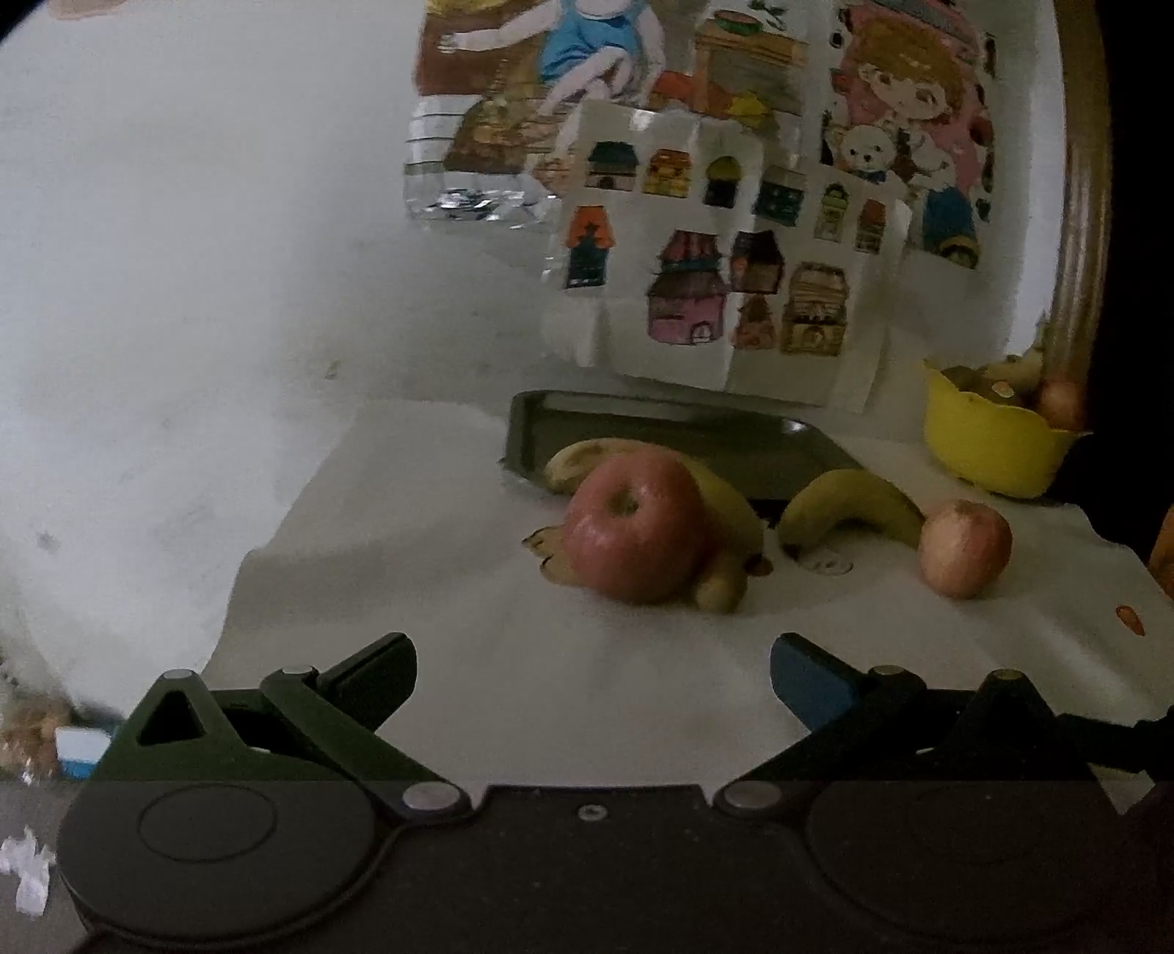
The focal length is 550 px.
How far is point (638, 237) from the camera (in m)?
0.470
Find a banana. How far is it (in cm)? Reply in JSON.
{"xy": [833, 498], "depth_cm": 33.4}
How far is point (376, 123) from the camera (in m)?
0.387
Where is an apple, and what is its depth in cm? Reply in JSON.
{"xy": [637, 525], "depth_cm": 23.4}
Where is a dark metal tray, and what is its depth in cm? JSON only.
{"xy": [768, 455], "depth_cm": 49.3}
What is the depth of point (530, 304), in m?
0.488
